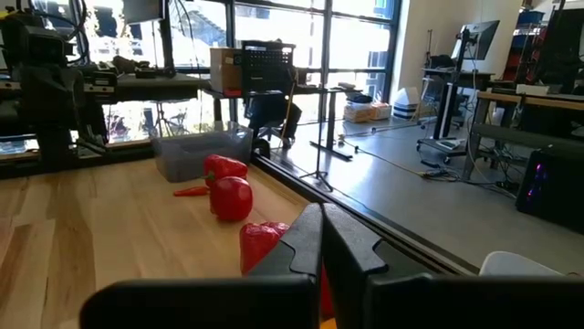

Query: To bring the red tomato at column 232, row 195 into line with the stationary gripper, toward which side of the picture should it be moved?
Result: Right.
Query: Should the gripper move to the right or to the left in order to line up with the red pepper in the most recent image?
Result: Left.
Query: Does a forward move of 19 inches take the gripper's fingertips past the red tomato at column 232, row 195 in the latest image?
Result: Yes.
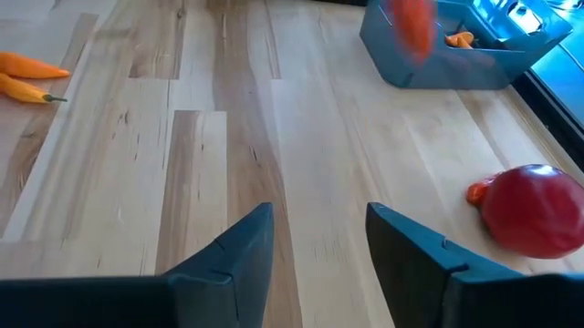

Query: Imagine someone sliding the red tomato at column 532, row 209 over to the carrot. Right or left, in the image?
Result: Left.
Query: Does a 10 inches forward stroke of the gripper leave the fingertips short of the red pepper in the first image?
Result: Yes.
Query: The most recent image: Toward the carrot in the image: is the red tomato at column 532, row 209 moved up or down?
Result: Up.
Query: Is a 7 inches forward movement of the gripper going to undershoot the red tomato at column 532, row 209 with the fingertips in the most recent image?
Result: No.
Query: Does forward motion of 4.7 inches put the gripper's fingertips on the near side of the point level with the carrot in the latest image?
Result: Yes.
